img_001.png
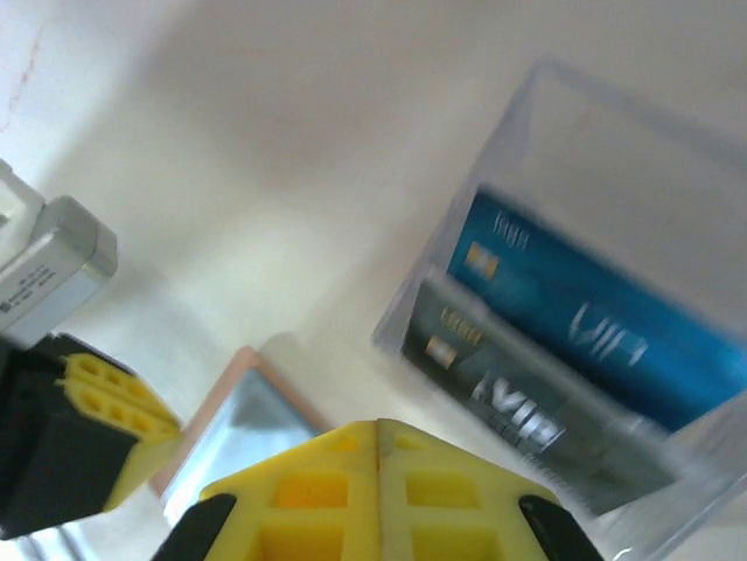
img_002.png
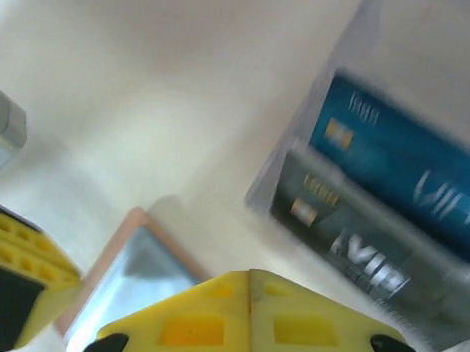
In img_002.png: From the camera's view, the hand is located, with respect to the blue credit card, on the left.
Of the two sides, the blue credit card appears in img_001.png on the right.
